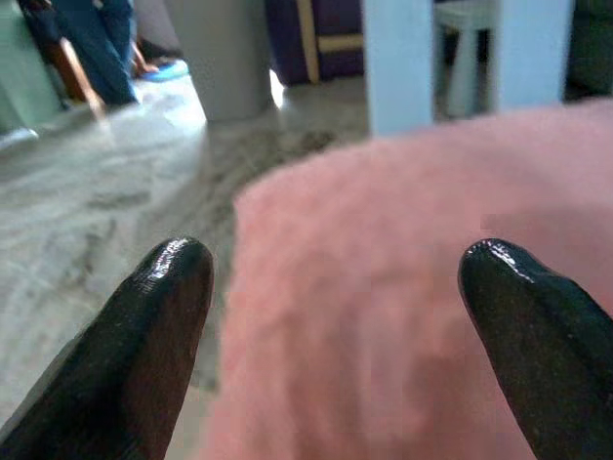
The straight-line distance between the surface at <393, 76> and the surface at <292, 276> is 187 mm.
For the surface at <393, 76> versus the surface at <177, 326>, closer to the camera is the surface at <177, 326>.
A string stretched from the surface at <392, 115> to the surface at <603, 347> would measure 251 mm.
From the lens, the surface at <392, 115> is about 290 mm away.
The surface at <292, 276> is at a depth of 165 mm.
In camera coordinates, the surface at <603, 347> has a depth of 61 mm.
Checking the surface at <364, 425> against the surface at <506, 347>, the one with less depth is the surface at <506, 347>.
